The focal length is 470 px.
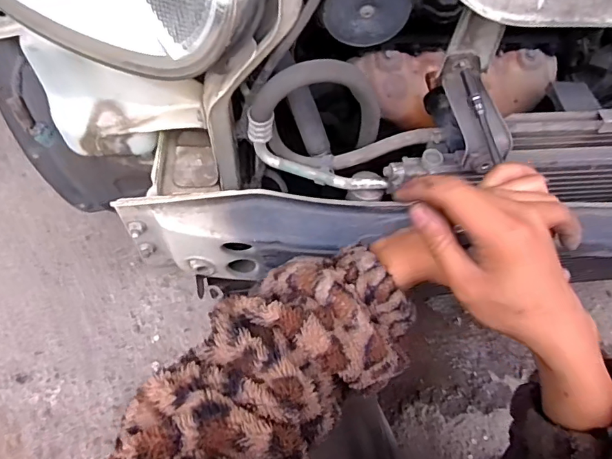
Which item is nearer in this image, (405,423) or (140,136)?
(140,136)

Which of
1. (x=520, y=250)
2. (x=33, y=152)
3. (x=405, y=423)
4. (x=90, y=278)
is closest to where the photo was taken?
(x=520, y=250)

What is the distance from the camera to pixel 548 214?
13.63 inches

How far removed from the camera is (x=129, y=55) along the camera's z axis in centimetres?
36.4

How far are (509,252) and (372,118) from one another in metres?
0.251

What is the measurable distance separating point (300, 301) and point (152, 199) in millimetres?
207

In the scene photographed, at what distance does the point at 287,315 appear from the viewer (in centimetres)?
35.1

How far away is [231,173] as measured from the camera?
526 mm

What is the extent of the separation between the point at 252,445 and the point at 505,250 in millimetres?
200

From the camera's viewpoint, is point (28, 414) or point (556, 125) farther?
point (28, 414)

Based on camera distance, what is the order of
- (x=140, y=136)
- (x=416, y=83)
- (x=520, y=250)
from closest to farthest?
(x=520, y=250), (x=140, y=136), (x=416, y=83)

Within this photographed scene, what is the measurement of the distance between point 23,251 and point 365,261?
982 millimetres

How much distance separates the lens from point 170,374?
331 millimetres

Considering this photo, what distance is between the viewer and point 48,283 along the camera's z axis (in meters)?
1.049

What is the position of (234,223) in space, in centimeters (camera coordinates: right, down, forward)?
(-7.2, -0.7, 48.7)

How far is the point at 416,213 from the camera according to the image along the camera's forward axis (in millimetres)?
313

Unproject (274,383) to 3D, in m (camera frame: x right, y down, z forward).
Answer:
(-0.021, 0.106, 0.330)

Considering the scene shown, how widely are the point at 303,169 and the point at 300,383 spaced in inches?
9.14

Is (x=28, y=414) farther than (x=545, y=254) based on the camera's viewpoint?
Yes

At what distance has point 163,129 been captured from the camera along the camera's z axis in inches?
20.30

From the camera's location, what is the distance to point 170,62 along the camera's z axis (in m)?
0.361

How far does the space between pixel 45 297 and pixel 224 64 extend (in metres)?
0.833

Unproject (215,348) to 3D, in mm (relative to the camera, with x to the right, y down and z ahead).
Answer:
(-65, 86, 349)
